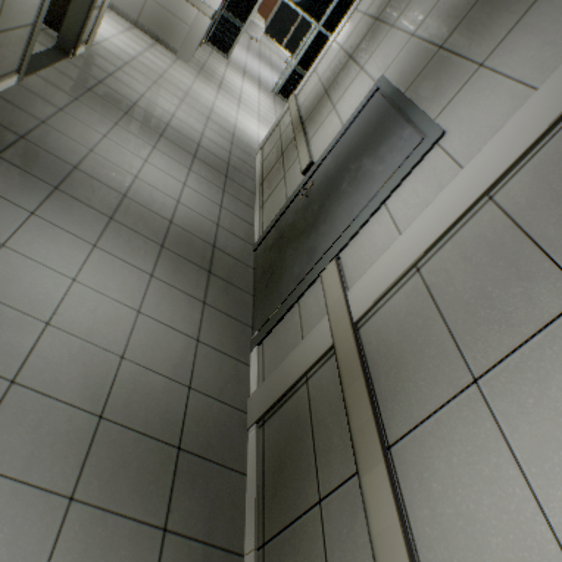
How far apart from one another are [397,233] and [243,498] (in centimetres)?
185

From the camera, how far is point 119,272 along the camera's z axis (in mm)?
3638

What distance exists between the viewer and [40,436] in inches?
91.2

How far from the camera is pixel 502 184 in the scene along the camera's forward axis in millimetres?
2292

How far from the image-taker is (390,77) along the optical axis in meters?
4.37

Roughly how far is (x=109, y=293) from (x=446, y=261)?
7.63 feet

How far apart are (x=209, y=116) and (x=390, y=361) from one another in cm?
686

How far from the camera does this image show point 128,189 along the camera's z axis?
4670mm

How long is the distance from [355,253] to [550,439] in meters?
1.90

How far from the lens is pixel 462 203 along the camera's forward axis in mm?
2423

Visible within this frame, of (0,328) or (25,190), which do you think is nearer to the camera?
(0,328)

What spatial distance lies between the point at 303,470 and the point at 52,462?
1279 millimetres

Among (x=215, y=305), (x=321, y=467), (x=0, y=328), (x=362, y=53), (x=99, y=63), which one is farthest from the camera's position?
(x=99, y=63)

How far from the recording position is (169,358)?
329 cm

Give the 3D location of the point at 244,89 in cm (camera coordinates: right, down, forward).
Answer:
(-91, -466, 1161)

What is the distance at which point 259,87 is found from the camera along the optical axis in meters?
12.9

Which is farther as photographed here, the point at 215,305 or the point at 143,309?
the point at 215,305

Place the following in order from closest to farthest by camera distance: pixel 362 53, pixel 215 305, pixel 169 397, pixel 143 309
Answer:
pixel 169 397, pixel 143 309, pixel 215 305, pixel 362 53

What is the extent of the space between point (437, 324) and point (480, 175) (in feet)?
2.66

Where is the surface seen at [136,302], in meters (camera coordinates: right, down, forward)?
(-1.10, 0.17, 3.50)

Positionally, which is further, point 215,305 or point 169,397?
point 215,305

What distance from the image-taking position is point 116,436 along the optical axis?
2583mm

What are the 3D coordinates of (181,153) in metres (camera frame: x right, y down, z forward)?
(-1.31, -1.66, 6.17)
